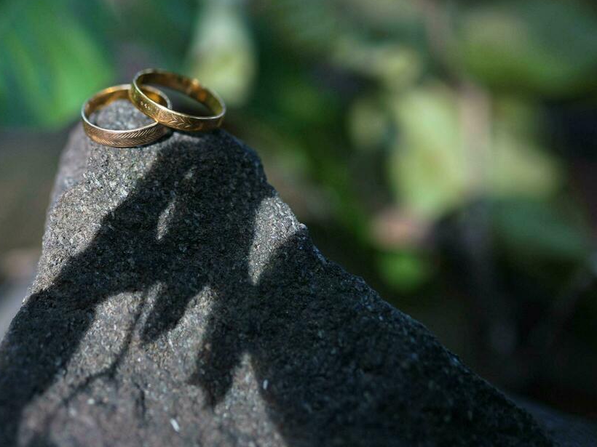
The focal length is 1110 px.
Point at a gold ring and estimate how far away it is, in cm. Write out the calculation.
Position in the image: (172, 113)
Edges: (132, 84), (224, 118)
Apparent span = √((224 − 132)² + (118 − 84)²) = 98 px
Actual span ≈ 2.1 cm
Depth = focal length × actual span / apparent span = 1110 × 2.1 / 98 = 23.8 cm
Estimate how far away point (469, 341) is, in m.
0.352
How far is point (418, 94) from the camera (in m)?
0.407
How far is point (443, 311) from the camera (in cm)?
36.1
